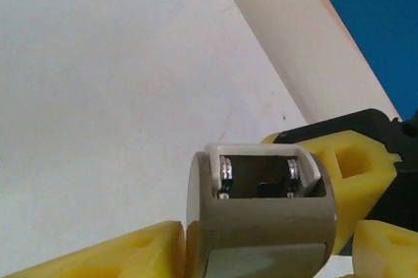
- EE-frame delta to the small grey-and-white plastic stapler seen at (x=259, y=240): 2 mm to the left, 16 mm up and 15 mm back
